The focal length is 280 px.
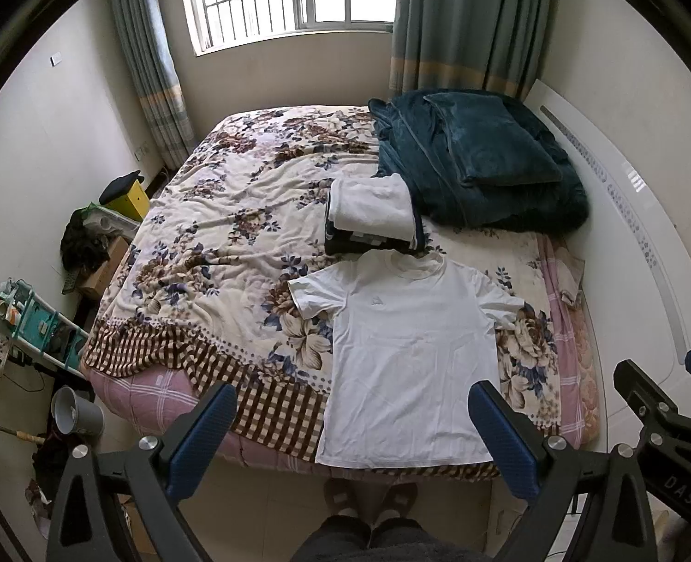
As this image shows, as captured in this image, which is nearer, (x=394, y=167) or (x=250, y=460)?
(x=250, y=460)

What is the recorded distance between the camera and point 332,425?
1.642 ft

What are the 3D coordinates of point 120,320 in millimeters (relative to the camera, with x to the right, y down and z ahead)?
(-657, 103, 632)

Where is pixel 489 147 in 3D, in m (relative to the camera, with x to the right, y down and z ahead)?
(0.428, -0.409, 0.714)

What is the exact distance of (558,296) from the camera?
0.647 metres

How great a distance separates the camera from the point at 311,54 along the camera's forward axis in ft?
4.032

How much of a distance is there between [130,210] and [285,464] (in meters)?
1.616

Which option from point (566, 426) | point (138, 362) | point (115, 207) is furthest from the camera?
point (115, 207)

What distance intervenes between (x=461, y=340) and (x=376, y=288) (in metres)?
0.236

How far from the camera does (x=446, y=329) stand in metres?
0.614

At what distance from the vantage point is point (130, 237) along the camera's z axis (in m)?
1.242

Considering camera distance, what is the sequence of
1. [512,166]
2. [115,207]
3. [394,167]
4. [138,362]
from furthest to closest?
[115,207]
[394,167]
[512,166]
[138,362]

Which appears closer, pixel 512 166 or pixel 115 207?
pixel 512 166

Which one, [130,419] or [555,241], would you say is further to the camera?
[555,241]

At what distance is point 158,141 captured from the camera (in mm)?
1533

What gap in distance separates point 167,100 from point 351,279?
1.732 m

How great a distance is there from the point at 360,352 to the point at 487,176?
59.3 cm

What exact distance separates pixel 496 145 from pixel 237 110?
162.1cm

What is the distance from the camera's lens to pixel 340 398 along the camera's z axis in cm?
53.1

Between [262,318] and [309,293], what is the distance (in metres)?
0.126

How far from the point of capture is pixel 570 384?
1.716ft

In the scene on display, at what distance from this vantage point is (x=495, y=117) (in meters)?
0.776

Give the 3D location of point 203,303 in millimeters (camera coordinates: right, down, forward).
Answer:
(-360, 53, 657)
